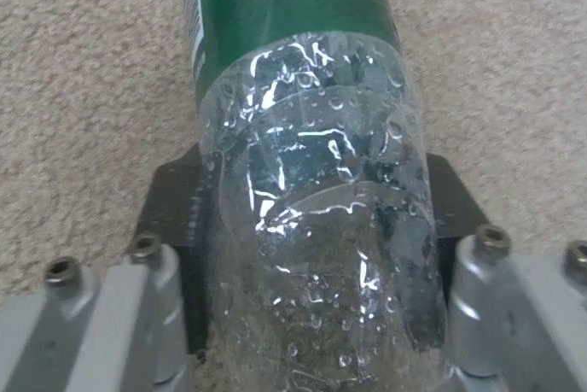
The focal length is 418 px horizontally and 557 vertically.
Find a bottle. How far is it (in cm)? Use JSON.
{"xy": [313, 127], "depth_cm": 9.2}
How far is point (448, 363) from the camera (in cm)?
9.3
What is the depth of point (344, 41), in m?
0.098
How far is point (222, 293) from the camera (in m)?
0.097
